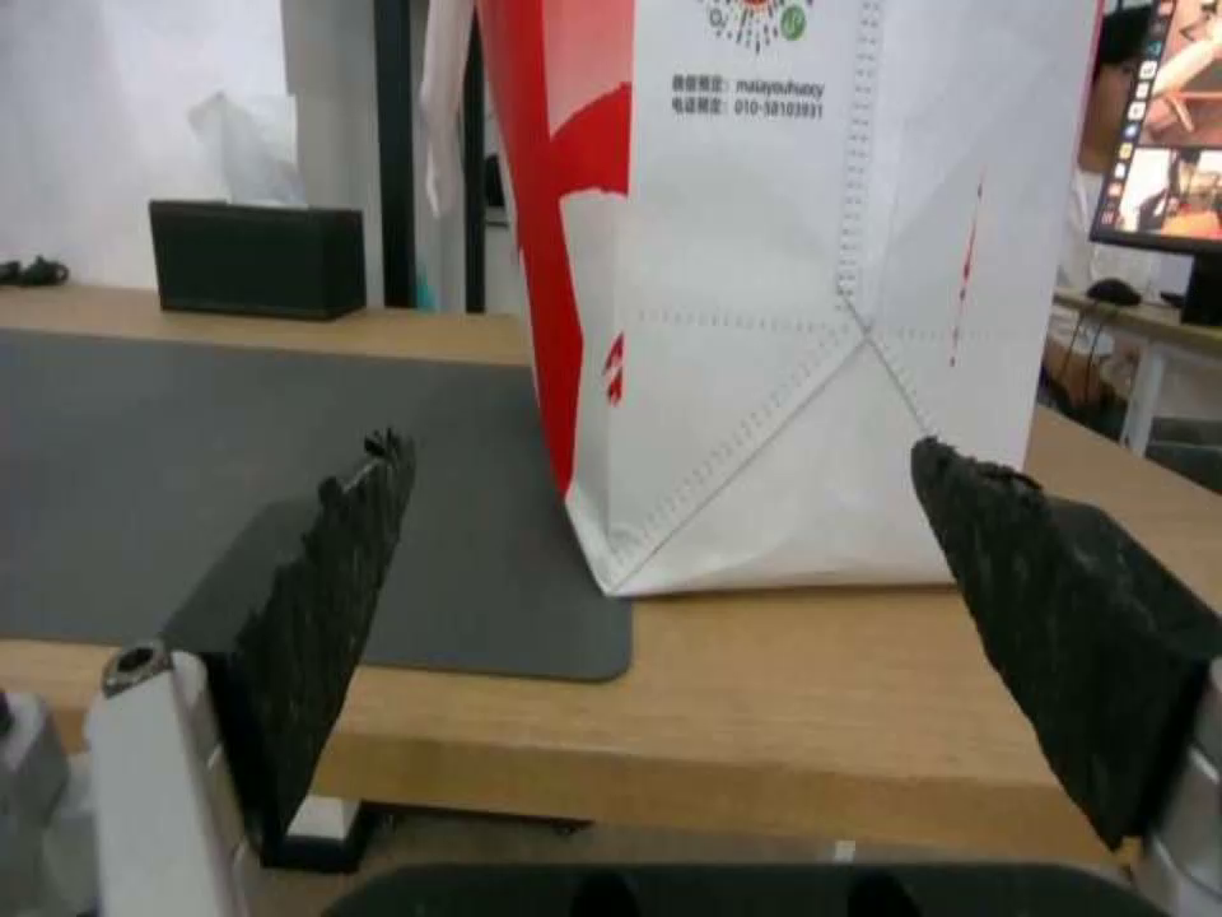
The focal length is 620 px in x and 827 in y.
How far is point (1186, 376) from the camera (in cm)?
105.8
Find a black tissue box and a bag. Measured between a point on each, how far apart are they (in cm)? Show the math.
Black tissue box: at (287, 263), depth ≈ 71.1 cm
Bag: at (787, 208), depth ≈ 23.1 cm
Offset in the image plane ≈ 45.6 cm
Depth offset = 71.1 - 23.1 = 48.0 cm
Straight-line distance = √(offset in the image plane² + depth offset²) = √(45.6² + 48.0²) = 66.2 cm
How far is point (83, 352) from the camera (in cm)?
54.8
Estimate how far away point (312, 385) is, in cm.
50.9
